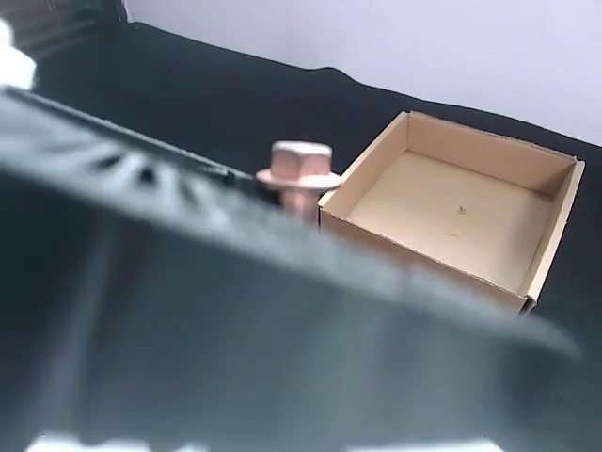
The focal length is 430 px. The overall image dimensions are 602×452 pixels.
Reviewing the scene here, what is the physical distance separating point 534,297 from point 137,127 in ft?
1.324

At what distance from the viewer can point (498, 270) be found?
29.9 centimetres

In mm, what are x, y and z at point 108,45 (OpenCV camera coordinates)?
(-277, -256, 633)

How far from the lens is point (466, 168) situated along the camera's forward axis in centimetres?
37.9

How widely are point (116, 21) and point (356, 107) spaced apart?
45.6cm

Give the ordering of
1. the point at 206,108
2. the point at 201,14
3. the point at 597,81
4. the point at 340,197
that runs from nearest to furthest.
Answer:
the point at 340,197 < the point at 597,81 < the point at 206,108 < the point at 201,14

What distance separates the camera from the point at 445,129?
1.215ft

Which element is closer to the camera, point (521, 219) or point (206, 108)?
point (521, 219)

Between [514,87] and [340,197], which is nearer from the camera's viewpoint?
[340,197]

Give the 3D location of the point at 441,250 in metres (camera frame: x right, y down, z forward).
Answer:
(0.107, 0.022, 0.316)

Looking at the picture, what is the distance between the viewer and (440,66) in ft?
1.447

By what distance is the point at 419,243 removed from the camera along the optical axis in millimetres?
322

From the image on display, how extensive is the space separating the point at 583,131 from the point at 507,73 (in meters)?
0.088

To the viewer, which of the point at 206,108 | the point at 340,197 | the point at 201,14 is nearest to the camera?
the point at 340,197

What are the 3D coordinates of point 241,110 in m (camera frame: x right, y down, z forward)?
(-0.062, -0.121, 0.474)

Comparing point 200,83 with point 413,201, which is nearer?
point 413,201

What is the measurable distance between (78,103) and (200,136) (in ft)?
0.597

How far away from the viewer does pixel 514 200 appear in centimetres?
35.0

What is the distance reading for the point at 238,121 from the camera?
460 millimetres

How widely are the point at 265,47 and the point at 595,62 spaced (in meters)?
0.362

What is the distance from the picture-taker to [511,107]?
42.6 cm

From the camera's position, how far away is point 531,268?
283 millimetres

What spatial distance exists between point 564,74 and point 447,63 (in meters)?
0.106
